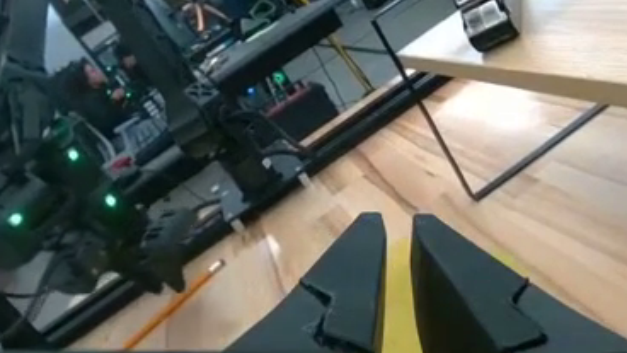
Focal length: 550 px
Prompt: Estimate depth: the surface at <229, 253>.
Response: The distance between the lens and the surface at <229, 253> is 27.3 in.

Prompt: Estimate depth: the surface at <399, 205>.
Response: The distance between the lens and the surface at <399, 205> is 21.3 in.

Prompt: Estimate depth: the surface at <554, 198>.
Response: The distance between the lens and the surface at <554, 198> is 16.2 in.

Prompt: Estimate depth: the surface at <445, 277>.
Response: The distance between the lens and the surface at <445, 277> is 3.2 in.

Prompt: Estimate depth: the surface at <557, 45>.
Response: The distance between the lens and the surface at <557, 45> is 10.2 in.

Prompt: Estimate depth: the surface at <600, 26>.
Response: The distance between the lens and the surface at <600, 26> is 9.8 in.

